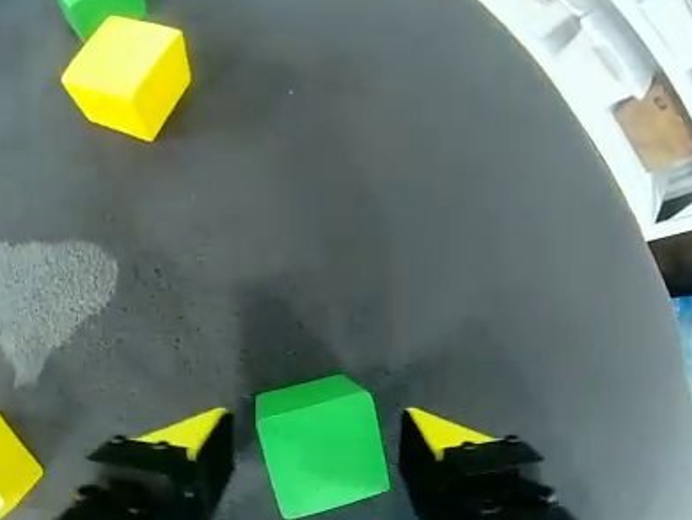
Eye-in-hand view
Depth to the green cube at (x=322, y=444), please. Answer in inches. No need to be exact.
3 inches
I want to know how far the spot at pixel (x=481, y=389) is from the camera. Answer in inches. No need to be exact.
5 inches
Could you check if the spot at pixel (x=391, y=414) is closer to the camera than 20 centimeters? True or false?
true
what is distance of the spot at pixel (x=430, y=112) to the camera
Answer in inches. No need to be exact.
5 inches
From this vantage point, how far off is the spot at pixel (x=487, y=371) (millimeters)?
128 millimeters
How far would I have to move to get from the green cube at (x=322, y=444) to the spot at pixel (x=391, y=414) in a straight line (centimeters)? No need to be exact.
4 centimeters
